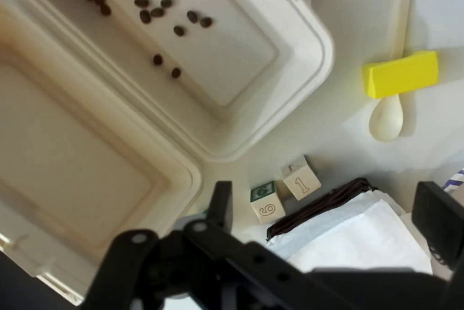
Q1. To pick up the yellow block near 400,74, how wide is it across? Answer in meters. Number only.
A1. 0.031

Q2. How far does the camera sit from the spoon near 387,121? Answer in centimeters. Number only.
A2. 35.0

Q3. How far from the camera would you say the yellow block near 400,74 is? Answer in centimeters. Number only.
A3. 31.0

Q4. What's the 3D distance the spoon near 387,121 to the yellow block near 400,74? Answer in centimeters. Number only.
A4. 5.6

